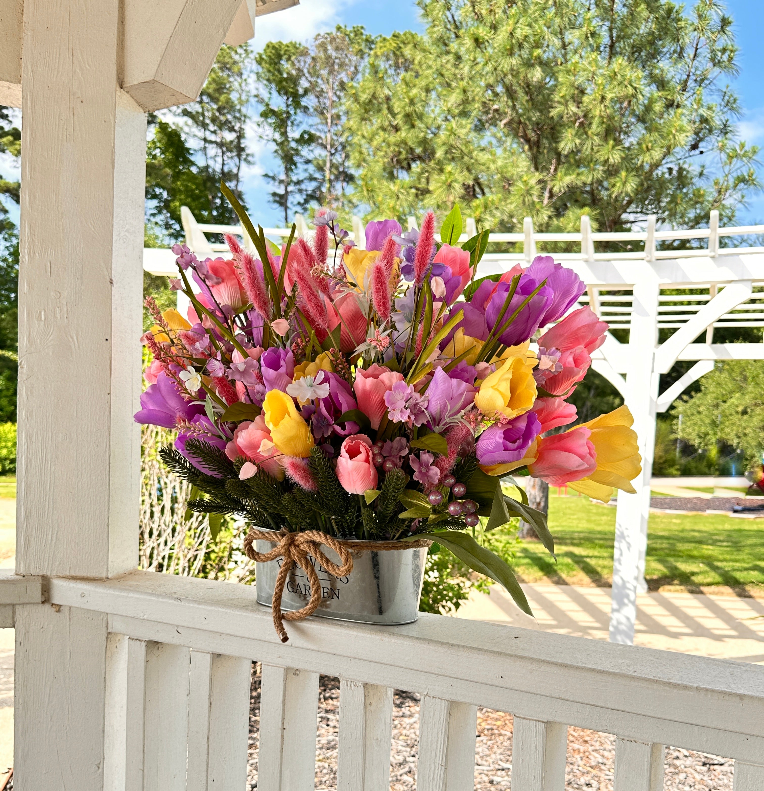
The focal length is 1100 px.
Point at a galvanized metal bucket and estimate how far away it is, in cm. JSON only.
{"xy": [356, 590], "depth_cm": 139.1}
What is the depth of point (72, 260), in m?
1.66
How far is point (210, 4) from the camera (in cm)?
159.9
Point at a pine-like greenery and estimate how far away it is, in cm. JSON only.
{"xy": [304, 503], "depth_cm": 132.1}
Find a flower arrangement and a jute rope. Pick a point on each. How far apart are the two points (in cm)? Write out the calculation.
Flower arrangement: at (380, 387), depth ≈ 125.3 cm
Jute rope: at (300, 558), depth ≈ 135.8 cm
Offset in the image plane ≈ 23.3 cm
Depth offset = 135.8 - 125.3 = 10.5 cm
Distance = √(offset in the image plane² + depth offset²) = √(23.3² + 10.5²) = 25.6 cm
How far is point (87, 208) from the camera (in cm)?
166.4
